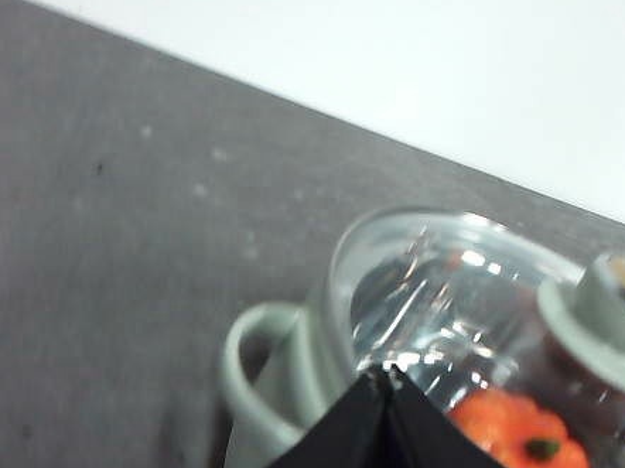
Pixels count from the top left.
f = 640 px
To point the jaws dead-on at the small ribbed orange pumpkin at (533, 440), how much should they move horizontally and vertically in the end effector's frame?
0.069 m to the right and 0.112 m down
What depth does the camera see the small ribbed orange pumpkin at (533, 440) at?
0.297 m
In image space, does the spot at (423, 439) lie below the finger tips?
yes
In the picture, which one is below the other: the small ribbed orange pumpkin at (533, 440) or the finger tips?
the small ribbed orange pumpkin at (533, 440)
